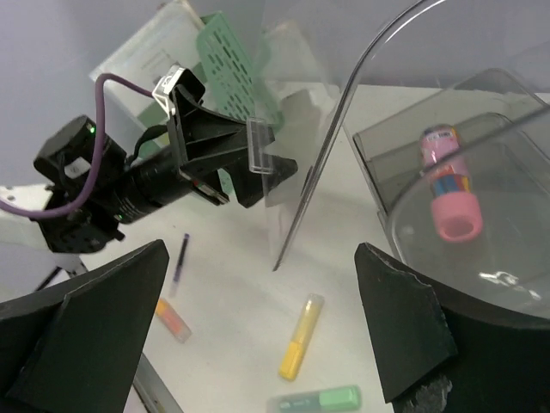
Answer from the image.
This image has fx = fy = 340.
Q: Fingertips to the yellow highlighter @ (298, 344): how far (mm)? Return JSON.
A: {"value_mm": 340}
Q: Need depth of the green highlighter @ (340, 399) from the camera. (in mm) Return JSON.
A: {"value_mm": 385}
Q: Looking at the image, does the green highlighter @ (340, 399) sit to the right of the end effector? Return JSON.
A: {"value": true}
